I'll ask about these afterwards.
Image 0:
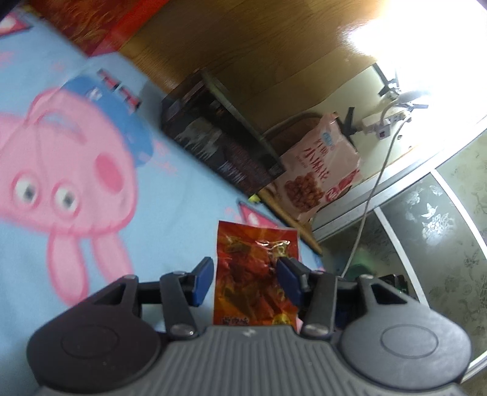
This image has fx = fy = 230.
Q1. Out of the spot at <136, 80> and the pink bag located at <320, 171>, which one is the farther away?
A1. the pink bag located at <320, 171>

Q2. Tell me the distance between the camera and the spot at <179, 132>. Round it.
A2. 10 inches

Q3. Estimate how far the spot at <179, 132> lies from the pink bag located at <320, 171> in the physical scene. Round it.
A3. 13 inches

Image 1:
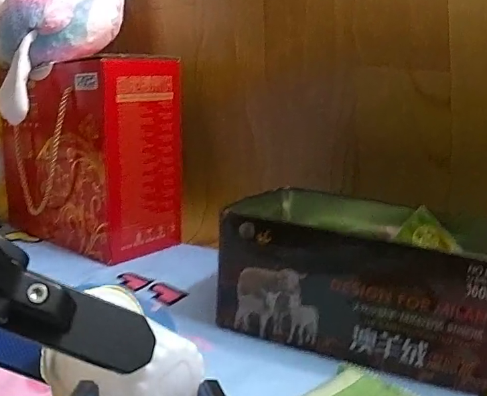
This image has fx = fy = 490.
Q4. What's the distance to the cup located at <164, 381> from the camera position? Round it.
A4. 5 inches

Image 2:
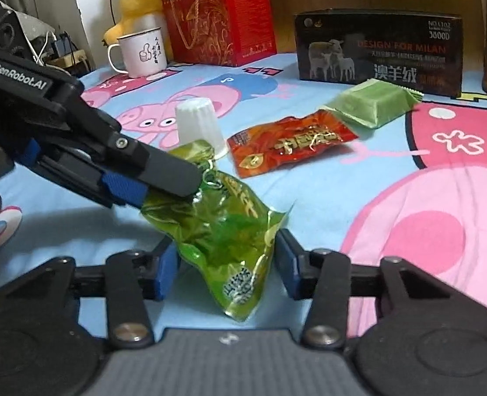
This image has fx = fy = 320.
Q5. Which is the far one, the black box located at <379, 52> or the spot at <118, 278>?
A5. the black box located at <379, 52>

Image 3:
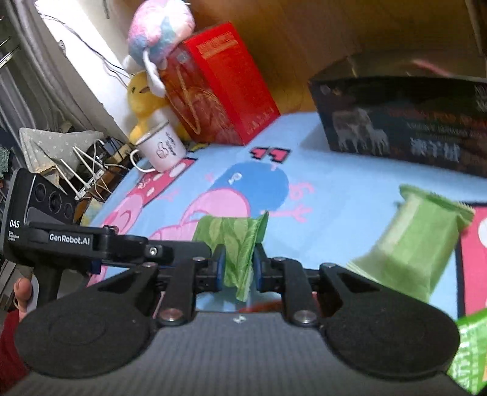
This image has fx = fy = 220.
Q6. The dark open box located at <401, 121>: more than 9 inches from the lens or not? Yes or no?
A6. no

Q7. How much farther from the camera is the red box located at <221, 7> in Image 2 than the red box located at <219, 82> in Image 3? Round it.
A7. 5 inches

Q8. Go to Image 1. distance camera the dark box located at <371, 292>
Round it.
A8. 11 inches

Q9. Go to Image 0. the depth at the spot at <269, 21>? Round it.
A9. 11 inches

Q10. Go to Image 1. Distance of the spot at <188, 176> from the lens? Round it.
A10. 21 inches

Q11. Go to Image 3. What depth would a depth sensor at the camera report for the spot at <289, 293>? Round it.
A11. 3 inches

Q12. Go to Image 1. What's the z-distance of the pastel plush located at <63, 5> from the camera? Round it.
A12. 17 inches

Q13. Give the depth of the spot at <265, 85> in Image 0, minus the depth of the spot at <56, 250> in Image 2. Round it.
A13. 8 inches

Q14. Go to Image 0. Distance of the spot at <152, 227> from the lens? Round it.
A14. 7 inches

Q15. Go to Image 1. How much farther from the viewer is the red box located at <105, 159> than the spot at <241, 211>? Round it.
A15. 4 inches

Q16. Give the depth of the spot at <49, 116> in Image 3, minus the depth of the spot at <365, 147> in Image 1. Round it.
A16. 34 inches

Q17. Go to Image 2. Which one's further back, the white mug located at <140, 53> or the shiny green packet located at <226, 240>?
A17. the white mug

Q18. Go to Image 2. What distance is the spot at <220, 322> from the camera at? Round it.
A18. 5 inches

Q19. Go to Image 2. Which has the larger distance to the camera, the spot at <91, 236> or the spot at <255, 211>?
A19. the spot at <91, 236>

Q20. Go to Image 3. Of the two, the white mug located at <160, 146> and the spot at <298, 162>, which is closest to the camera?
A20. the spot at <298, 162>

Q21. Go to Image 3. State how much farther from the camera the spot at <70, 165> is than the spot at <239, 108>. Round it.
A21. 13 inches

